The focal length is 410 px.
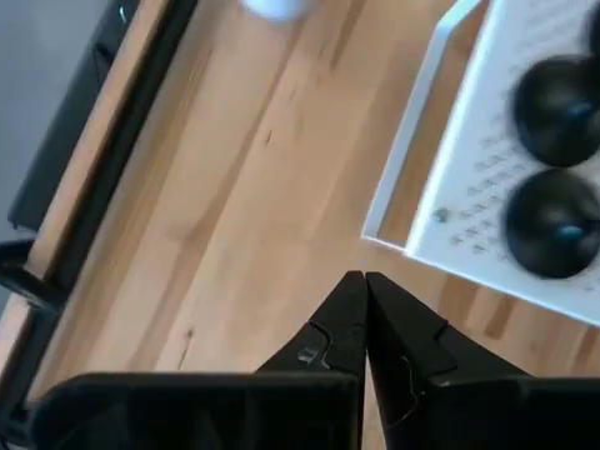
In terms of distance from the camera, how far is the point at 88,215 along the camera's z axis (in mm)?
377

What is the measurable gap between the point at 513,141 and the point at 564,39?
7.3cm

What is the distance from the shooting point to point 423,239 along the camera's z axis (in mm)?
237

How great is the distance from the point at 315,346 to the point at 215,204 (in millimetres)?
332

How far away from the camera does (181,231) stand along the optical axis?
0.385 metres

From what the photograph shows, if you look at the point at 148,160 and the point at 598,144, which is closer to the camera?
the point at 598,144

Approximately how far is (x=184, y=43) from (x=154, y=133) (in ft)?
0.286

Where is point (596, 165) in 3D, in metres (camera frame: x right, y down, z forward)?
(0.188, -0.038, 0.240)

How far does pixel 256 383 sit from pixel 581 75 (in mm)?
268

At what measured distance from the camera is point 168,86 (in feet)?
1.250

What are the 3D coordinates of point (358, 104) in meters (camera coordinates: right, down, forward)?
(0.057, -0.117, 0.389)

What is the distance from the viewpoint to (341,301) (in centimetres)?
8.5

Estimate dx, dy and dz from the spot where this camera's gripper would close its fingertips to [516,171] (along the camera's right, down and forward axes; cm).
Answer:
(11.5, -5.3, 13.0)

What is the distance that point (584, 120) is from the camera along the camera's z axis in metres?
0.217

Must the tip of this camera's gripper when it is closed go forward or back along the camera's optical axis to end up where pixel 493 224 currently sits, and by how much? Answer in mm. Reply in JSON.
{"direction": "forward", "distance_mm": 130}

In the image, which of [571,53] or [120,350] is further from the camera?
[120,350]

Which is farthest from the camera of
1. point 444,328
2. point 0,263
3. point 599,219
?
point 0,263

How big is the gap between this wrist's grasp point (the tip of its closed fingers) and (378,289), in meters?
0.016

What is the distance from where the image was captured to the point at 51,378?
382 millimetres

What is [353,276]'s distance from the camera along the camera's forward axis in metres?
0.101

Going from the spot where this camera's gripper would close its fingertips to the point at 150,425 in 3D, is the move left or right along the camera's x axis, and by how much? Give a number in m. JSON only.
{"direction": "left", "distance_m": 0.032}

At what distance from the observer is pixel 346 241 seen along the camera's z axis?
0.392 m

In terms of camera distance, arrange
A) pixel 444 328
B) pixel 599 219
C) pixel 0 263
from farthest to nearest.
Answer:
pixel 0 263, pixel 599 219, pixel 444 328

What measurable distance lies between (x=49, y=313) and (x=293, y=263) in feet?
0.712

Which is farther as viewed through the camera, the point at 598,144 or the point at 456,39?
the point at 456,39

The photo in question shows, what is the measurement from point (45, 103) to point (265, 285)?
100.3 cm

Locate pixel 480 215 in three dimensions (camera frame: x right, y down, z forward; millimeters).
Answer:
(110, -6, 238)
